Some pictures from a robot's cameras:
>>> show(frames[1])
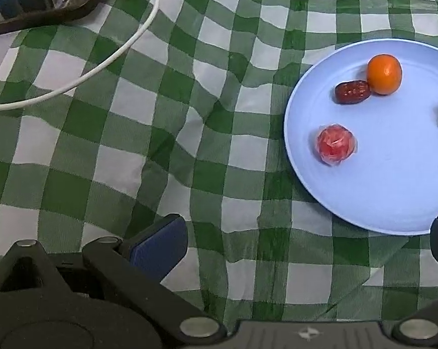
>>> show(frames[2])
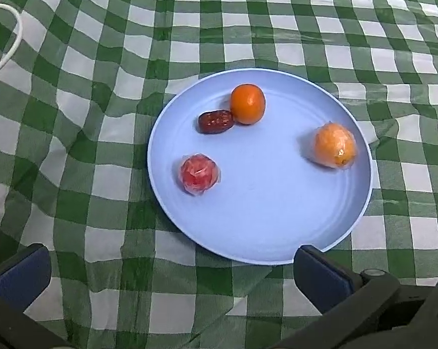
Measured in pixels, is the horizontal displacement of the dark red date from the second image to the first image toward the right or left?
Right
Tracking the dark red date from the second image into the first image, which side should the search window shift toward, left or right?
Right
